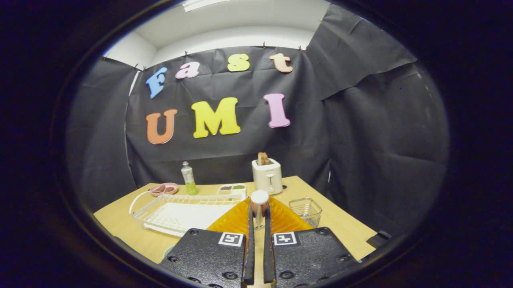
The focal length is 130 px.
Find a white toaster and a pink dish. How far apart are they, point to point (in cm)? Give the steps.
White toaster: pixel (267, 176), depth ≈ 57.2 cm
Pink dish: pixel (164, 189), depth ≈ 59.2 cm
Offset in the image plane ≈ 64.6 cm
Depth offset = 59.2 - 57.2 = 2.0 cm
Distance = √(offset in the image plane² + depth offset²) = √(64.6² + 2.0²) = 64.6 cm
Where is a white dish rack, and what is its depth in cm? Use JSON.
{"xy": [180, 214], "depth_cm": 35.7}
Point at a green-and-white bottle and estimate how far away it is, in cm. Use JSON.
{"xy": [188, 179], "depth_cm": 59.6}
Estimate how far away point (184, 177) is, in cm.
59.3
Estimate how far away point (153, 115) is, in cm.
74.6
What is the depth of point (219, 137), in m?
0.88
